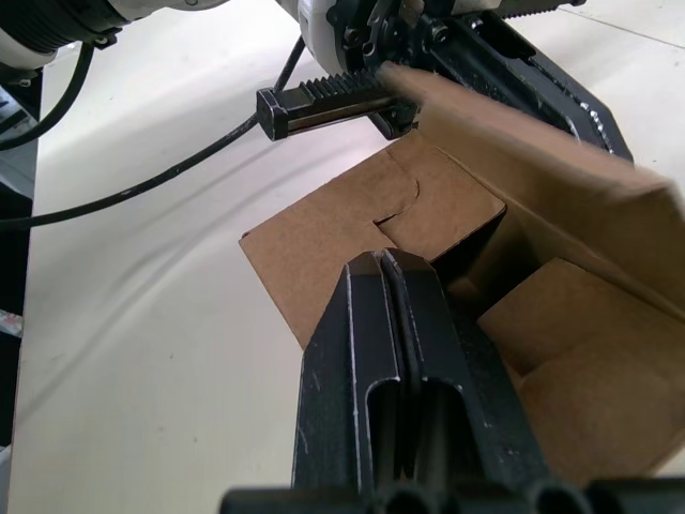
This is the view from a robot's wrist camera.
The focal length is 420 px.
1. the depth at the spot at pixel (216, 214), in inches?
8.9 in from the camera.
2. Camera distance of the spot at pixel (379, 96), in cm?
It's roughly 12.9 cm from the lens.
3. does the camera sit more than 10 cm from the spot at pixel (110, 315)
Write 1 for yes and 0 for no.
1
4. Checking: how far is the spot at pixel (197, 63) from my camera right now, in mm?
Around 359 mm.
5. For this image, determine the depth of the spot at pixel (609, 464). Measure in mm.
70 mm.
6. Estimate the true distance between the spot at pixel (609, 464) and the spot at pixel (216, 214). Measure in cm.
approx 20.0 cm
